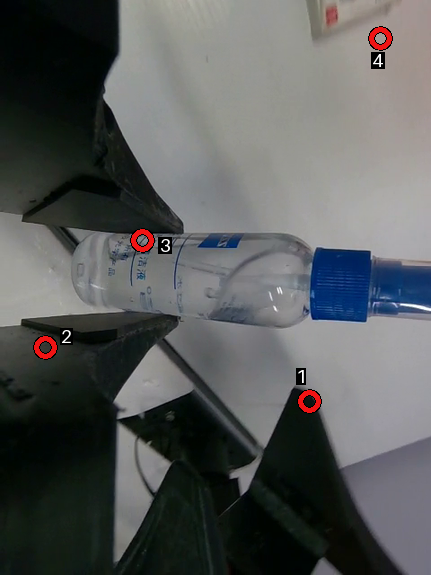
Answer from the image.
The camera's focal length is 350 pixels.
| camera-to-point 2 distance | 6.1 cm. |
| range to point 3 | 13.0 cm. |
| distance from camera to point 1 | 18.2 cm. |
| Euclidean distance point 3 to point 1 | 11.9 cm. |
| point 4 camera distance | 23.9 cm. |
